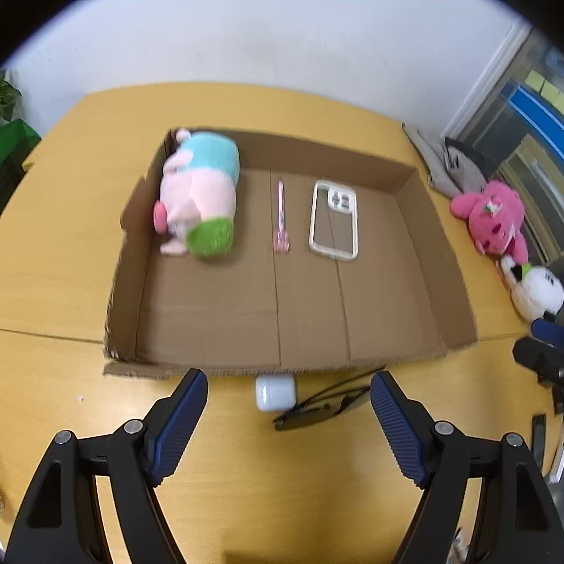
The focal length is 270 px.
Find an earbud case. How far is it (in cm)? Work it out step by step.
Position in the image: (275, 392)
Endpoints: (255, 394), (296, 392)
Size in the image = sqrt((296 - 255)^2 + (394 - 392)^2) = 41 px
Actual size ≈ 4.6 cm
Depth = focal length * actual size / size in the image = 270 * 4.6 / 41 = 30.3 cm
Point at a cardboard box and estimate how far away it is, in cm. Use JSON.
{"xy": [429, 226], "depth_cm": 39.5}
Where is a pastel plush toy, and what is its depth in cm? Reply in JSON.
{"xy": [199, 203], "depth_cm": 26.9}
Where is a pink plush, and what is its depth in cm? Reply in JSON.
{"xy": [493, 216], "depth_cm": 43.9}
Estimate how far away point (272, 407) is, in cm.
27.6
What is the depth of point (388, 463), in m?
0.282
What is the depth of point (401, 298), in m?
0.386
